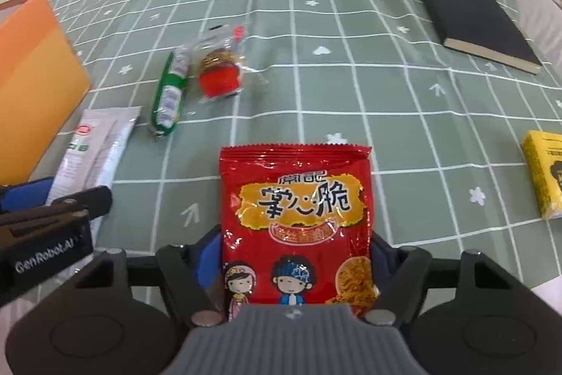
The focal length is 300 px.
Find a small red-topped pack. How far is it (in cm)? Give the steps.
Pixel: (297, 206)
Opposite edges: (222, 232), (371, 227)
Size in pixels = √((371 − 222)² + (232 − 227)²) = 149 px
Actual size ≈ 6.7 cm
Depth = focal length × actual size ÷ size in pixels = 300 × 6.7 ÷ 149 = 13.5 cm
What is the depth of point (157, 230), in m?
0.17
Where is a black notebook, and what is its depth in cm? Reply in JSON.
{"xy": [470, 22], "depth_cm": 28.2}
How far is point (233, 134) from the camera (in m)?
0.20
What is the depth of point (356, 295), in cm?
11.2
